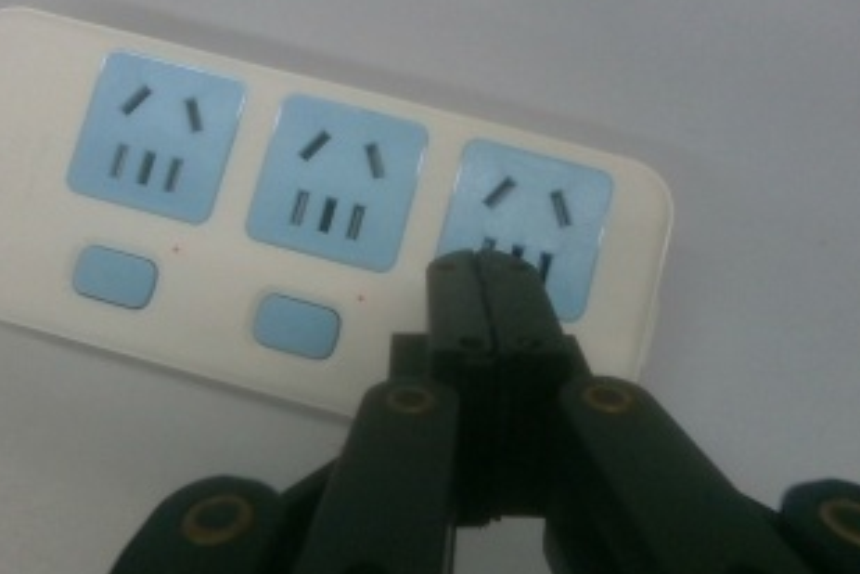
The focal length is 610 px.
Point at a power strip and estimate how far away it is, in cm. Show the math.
Pixel: (187, 207)
Edge pixels: (250, 387), (328, 82)
Apparent size = √((328 − 250)² + (387 − 82)²) = 315 px
Actual size ≈ 6.9 cm
Distance = focal length × actual size / apparent size = 610 × 6.9 / 315 = 13.4 cm
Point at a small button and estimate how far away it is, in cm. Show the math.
Pixel: (112, 280)
Edge pixels: (75, 265), (153, 288)
Apparent size = √((153 − 75)² + (288 − 265)²) = 81 px
Actual size ≈ 1.8 cm
Distance = focal length × actual size / apparent size = 610 × 1.8 / 81 = 13.6 cm
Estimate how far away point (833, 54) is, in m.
0.166
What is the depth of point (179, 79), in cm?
13.5
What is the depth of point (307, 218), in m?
0.132
